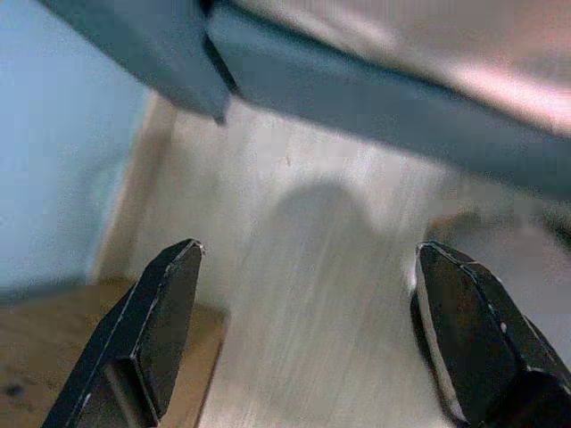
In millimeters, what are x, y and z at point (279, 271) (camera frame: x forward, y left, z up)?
(547, 15, -89)

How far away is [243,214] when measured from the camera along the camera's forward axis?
55.9cm

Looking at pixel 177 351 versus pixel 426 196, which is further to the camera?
pixel 426 196

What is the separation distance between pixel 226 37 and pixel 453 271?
0.344m

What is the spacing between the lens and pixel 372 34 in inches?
11.02

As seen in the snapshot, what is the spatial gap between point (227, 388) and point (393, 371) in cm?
24.4

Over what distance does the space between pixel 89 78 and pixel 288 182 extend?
28.7 centimetres

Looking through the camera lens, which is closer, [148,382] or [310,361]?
[148,382]

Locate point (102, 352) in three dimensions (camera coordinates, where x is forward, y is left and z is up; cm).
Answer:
(6.6, 3.4, -2.6)

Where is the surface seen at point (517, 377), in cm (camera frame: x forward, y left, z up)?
(6.6, -4.2, -3.0)

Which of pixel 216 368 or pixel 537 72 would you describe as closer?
pixel 537 72

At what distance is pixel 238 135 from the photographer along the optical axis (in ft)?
1.855

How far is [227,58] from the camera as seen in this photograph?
0.403 meters

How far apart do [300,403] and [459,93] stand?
45.7cm

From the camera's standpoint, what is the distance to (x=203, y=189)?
0.569 m

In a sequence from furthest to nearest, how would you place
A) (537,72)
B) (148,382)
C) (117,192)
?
(117,192) > (537,72) > (148,382)

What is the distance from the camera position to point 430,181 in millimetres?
528

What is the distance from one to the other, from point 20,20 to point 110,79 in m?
0.119

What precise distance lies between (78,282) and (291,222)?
0.998 ft

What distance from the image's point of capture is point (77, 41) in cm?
37.7

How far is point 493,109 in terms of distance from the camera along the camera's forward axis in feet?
1.023

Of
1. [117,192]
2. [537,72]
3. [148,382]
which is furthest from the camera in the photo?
[117,192]

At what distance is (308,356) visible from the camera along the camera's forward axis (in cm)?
53.2
